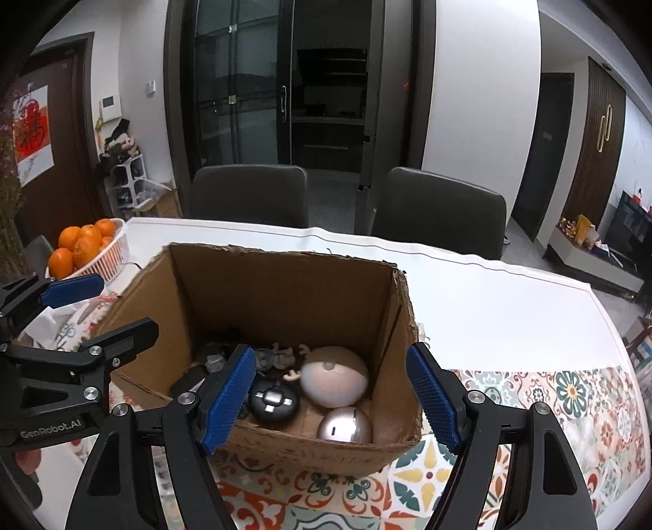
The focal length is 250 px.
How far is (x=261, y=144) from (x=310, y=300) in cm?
139.8

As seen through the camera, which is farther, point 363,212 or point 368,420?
point 363,212

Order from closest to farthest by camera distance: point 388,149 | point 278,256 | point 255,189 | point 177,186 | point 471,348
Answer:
point 278,256, point 471,348, point 255,189, point 388,149, point 177,186

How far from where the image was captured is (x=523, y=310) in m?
0.36

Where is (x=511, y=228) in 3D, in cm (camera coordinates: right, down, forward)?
(212.6, -60.8, 233.6)

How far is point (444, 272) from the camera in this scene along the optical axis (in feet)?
1.45

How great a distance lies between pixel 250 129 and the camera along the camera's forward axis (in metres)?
1.24

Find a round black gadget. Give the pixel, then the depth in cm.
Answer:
[272,401], 21.6 cm

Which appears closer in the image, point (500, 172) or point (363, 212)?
point (500, 172)

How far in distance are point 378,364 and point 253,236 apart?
39.6 cm

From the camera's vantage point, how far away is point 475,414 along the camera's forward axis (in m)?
0.06

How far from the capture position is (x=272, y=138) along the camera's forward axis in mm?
1261

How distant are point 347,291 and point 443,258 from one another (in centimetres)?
33.8

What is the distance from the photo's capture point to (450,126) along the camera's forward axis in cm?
93.6

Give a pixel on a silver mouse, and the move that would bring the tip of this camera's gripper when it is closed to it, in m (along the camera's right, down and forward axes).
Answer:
(344,427), offset (0.012, 0.095, 0.069)

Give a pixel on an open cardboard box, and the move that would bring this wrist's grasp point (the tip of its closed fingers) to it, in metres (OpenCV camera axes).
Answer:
(285,285), offset (-0.041, -0.032, 0.097)

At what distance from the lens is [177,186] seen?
1420 mm

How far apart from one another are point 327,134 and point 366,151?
177.2 cm

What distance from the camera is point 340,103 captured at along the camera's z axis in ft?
8.38

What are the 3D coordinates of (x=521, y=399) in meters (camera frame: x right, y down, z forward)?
(0.260, 0.160, 0.238)
